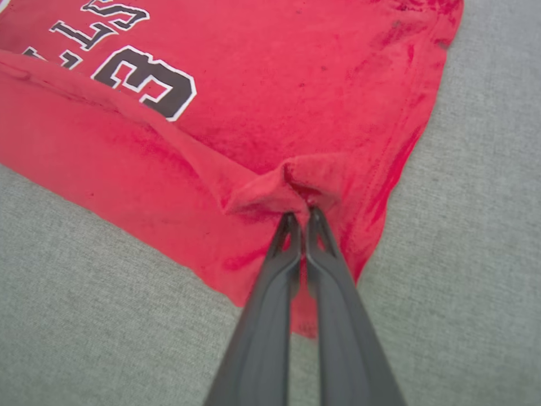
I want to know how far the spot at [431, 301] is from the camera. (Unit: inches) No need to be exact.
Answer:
5 inches
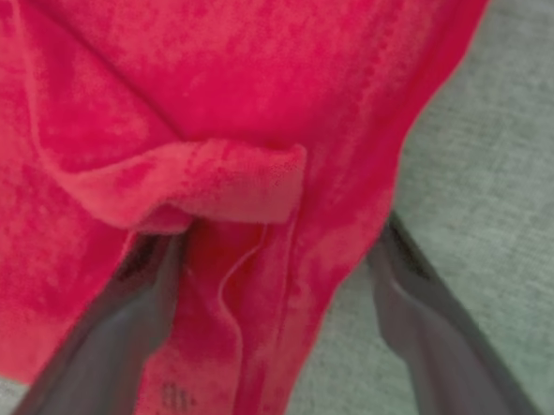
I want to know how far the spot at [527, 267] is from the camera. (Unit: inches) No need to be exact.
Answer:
4 inches
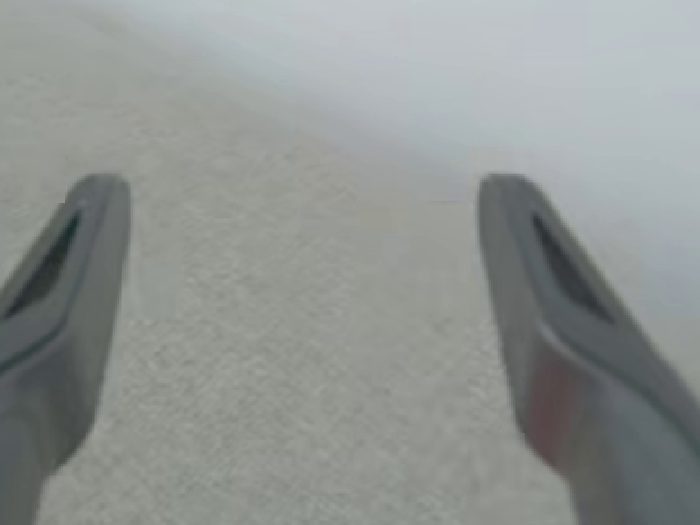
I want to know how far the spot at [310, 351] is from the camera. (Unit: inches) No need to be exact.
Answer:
14 inches
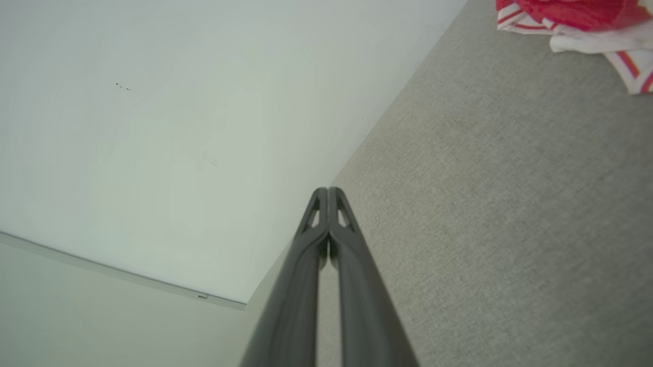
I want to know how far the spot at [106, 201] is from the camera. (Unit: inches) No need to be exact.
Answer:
31 inches
